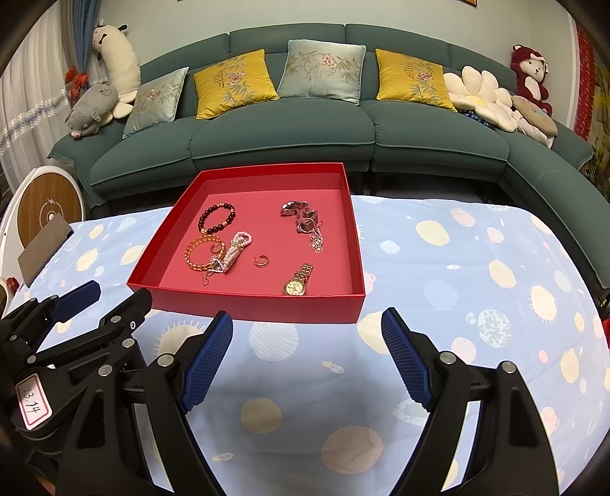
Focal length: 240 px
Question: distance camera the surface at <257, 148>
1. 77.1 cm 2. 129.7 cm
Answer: 1

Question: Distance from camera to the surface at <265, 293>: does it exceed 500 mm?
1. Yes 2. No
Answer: 2

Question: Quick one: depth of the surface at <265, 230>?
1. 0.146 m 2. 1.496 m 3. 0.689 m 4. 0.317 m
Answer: 4

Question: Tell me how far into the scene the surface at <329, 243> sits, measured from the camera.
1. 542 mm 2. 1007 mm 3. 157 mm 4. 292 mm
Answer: 4

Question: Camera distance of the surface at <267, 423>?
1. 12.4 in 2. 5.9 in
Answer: 2

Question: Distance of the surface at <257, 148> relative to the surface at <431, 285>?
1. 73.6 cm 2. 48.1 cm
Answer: 1

